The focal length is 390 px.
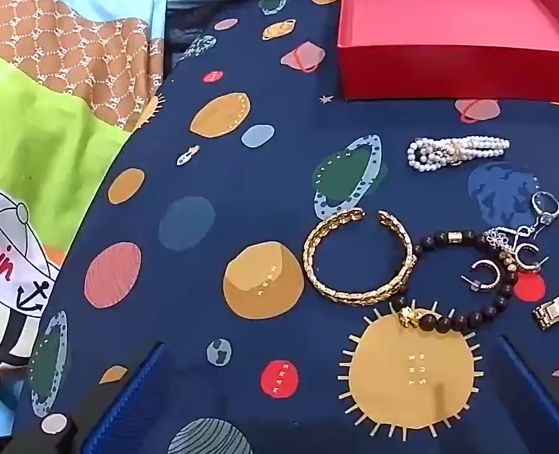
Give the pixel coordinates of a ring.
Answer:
(544, 218)

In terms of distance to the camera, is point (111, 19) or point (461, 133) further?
point (111, 19)

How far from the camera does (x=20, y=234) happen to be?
0.29m

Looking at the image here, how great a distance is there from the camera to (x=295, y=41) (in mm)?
351

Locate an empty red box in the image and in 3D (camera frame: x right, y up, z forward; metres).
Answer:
(479, 68), at (0.137, 0.112, 0.227)

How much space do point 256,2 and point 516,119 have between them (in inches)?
13.93

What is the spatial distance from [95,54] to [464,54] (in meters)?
0.39

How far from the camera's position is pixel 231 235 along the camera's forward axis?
0.771ft

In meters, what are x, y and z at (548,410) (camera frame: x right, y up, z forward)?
(0.063, -0.045, 0.068)

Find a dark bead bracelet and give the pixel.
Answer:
[461, 281]

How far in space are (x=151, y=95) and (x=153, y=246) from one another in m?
0.23

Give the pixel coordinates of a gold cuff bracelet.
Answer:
(357, 259)

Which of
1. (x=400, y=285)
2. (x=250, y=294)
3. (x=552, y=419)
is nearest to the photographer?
(x=552, y=419)

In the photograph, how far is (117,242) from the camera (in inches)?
10.09

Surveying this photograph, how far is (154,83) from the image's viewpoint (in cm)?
41.1

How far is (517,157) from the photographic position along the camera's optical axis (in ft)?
0.71

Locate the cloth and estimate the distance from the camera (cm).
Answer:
[266,447], 16.1 cm

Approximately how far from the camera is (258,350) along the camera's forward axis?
190mm

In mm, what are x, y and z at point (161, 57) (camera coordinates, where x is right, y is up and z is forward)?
(-150, 206, 427)

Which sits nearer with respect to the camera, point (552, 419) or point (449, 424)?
point (552, 419)

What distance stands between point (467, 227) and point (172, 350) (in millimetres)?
179

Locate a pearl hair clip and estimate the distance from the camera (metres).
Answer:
(457, 153), 0.220 metres

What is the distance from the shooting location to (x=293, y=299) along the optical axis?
0.20 meters
